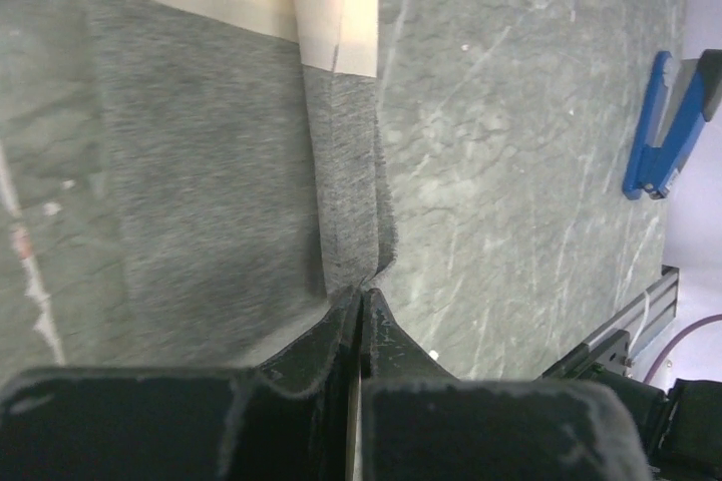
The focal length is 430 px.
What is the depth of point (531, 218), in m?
0.316
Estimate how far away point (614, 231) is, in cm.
42.2
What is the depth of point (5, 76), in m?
0.120
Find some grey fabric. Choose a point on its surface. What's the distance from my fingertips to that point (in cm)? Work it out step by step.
Where the fingertips would meet: pixel (364, 294), depth ≈ 14.9 cm
Grey fabric: pixel (204, 107), depth ≈ 15.6 cm
Ahead = object depth - fingertip depth = 15.6 - 14.9 = 0.7 cm
Right of the fingertips ≈ -5.8 cm
Down from the fingertips ≈ -6.7 cm
Straight-line distance = √(ahead² + right² + down²) = √(0.7² + (-5.8)² + (-6.7)²) = 8.9 cm
